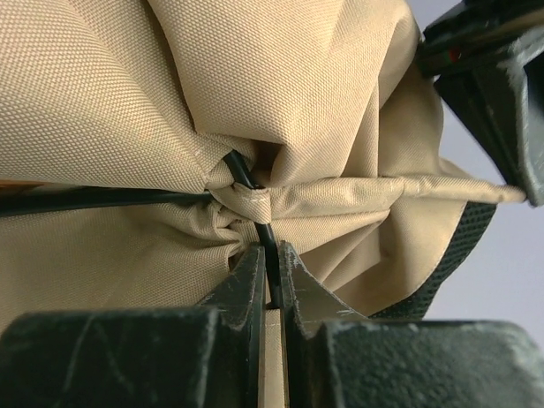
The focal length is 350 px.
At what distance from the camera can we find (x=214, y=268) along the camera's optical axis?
131 mm

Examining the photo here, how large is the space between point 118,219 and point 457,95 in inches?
6.74

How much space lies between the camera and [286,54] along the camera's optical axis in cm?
10.5

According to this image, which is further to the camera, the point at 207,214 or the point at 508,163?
the point at 508,163

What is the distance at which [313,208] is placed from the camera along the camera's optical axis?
141 millimetres

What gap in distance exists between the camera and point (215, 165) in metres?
0.12

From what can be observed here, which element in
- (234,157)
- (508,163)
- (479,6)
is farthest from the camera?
(508,163)

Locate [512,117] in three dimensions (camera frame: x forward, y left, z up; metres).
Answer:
(0.153, -0.108, 0.039)

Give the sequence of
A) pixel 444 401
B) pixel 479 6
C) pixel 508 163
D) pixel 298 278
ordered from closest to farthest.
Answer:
pixel 444 401
pixel 298 278
pixel 479 6
pixel 508 163

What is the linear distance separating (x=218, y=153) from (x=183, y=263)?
0.146 ft

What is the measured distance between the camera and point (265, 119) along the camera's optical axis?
10.9cm

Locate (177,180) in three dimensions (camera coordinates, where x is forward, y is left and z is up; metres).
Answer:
(0.113, 0.031, 0.008)

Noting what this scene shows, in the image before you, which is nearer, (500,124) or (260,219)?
(260,219)

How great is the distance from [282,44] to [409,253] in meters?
0.13

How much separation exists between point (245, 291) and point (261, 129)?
51mm

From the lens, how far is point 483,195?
0.571 ft

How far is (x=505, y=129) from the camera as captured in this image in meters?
0.16

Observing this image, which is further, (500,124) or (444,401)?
(500,124)

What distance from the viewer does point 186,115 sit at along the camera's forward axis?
11.2cm

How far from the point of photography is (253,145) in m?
0.12

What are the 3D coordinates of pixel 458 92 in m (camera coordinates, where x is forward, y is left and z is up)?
(0.172, -0.094, 0.056)

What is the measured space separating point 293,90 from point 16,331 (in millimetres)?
96

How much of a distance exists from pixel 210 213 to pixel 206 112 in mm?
39
